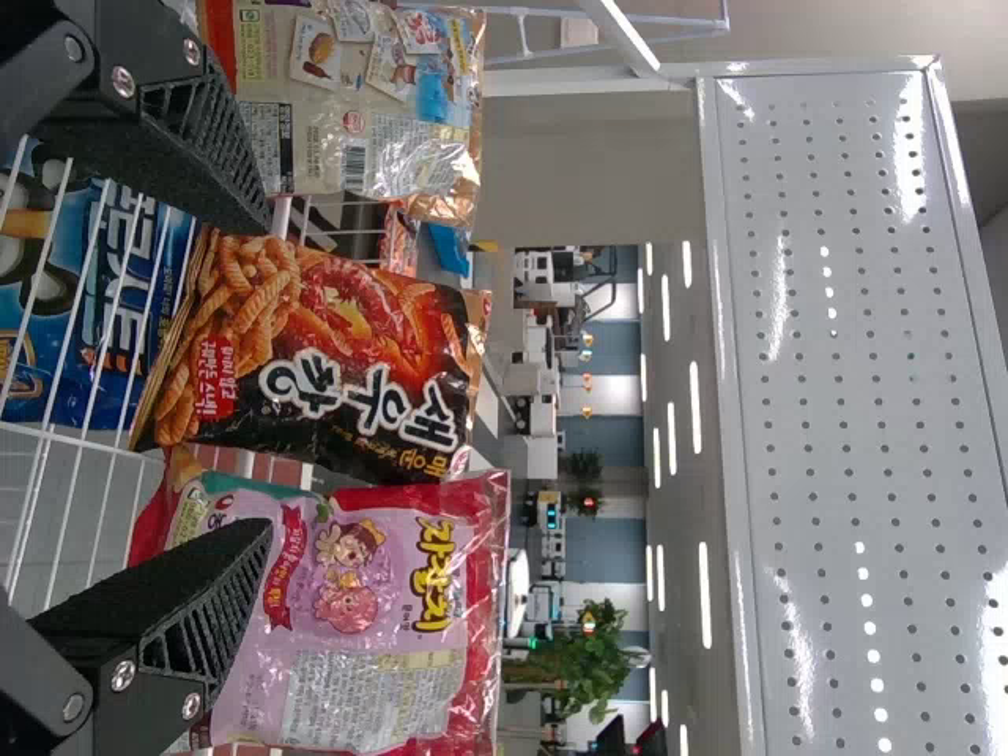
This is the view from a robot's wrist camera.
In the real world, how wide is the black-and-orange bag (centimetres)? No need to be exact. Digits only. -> 13
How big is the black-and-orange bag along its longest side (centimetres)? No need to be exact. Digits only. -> 18
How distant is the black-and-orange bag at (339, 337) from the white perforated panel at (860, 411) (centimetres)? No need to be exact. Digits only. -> 34
